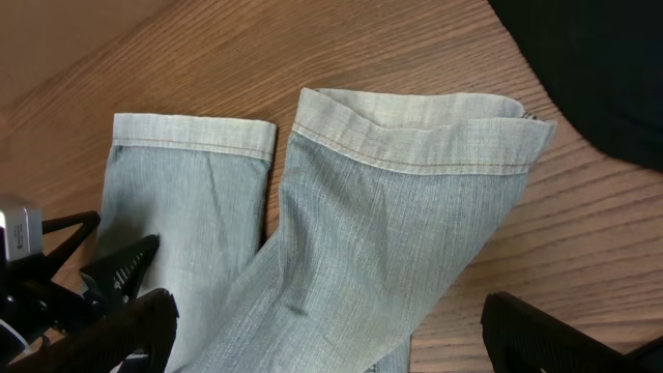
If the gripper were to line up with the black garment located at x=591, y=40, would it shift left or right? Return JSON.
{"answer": "right"}
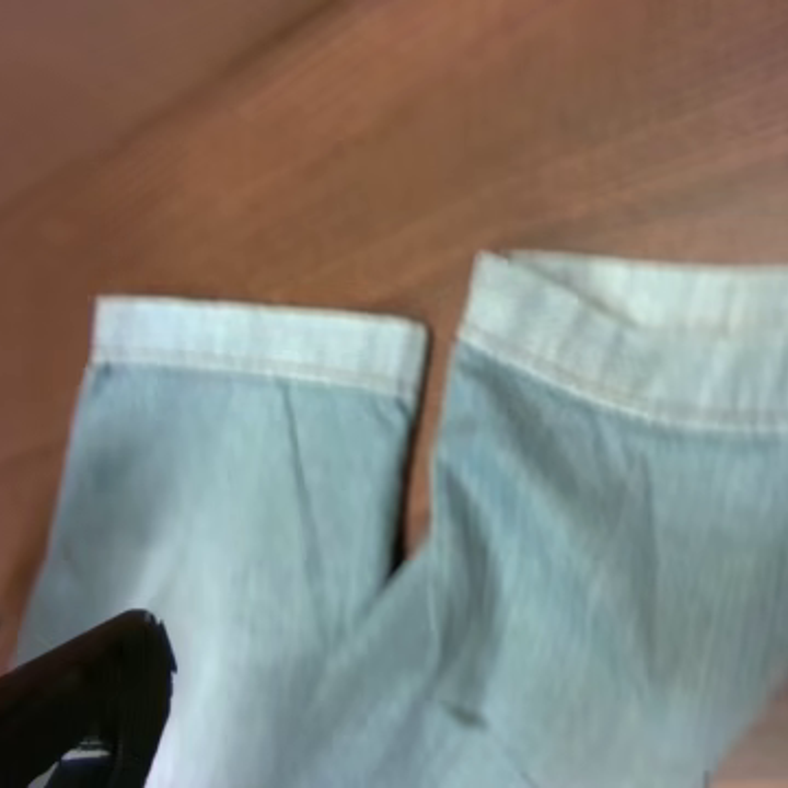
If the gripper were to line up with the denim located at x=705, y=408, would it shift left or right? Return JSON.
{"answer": "right"}
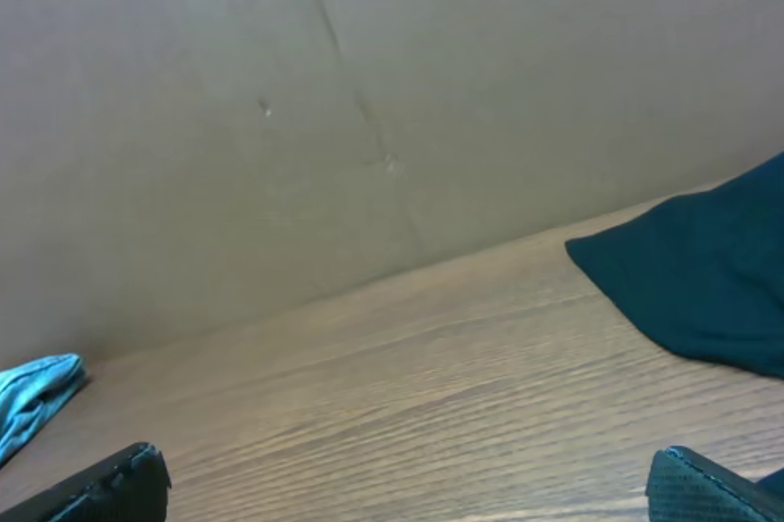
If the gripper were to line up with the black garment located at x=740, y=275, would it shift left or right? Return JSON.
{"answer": "right"}
